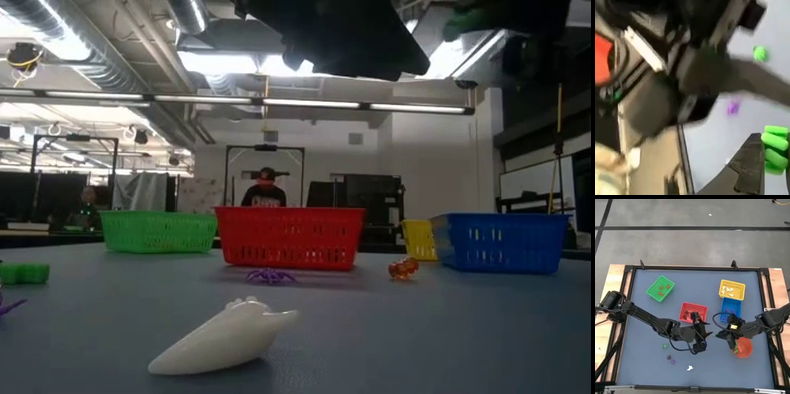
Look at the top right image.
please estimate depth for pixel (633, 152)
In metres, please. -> 2.303 metres
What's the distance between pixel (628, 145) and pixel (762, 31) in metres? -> 2.120 metres
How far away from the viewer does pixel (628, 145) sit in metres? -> 2.381 metres
